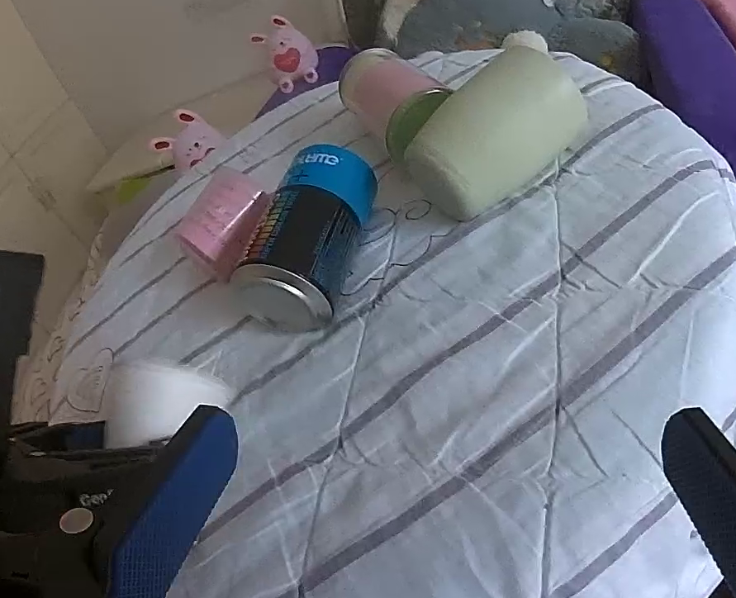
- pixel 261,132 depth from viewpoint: 55 centimetres.
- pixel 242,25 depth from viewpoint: 140 centimetres.
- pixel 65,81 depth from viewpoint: 176 centimetres.
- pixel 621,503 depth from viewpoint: 17 centimetres.
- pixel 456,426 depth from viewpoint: 22 centimetres.
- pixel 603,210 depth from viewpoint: 27 centimetres.
